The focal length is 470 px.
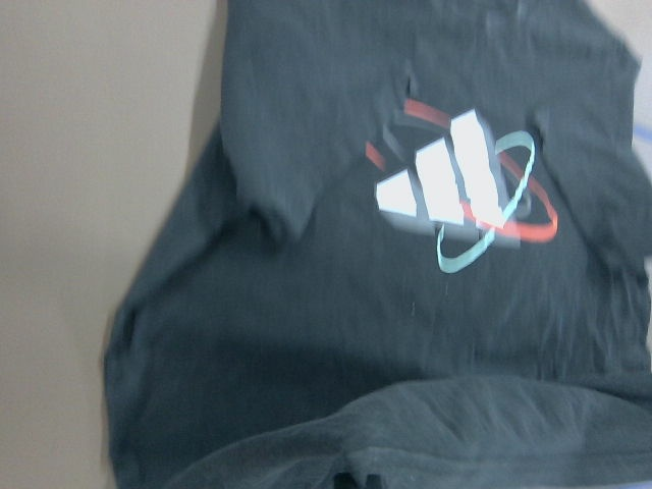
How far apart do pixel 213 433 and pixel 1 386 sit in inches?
5.05

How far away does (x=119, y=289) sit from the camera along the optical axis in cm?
29.9

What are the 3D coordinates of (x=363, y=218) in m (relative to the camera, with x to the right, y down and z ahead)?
(0.029, -0.023, 0.379)

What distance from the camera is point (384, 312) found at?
0.378m

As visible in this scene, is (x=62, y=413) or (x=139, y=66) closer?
(x=62, y=413)

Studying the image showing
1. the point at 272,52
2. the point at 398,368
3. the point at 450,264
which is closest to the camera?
the point at 272,52

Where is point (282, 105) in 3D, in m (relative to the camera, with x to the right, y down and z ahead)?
(-0.033, -0.106, 0.352)

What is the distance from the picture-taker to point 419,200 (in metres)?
0.404

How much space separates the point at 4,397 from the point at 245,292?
15.2 cm

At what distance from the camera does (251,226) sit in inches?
13.32

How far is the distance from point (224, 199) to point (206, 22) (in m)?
0.126

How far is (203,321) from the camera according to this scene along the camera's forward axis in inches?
12.60

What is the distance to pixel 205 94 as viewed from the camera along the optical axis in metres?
0.331

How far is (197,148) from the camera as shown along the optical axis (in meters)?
0.326

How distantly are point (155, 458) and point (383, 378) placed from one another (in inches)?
6.79

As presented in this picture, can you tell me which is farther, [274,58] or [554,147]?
[554,147]

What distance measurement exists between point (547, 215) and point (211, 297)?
34.0 cm

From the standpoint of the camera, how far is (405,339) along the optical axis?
1.254 feet

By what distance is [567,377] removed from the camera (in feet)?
1.533

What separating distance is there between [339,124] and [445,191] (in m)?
0.114

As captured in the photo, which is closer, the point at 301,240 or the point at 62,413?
the point at 62,413

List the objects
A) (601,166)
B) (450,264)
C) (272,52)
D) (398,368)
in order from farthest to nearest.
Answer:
(601,166) → (450,264) → (398,368) → (272,52)

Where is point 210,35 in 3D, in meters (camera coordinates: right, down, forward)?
(-0.082, -0.150, 0.335)
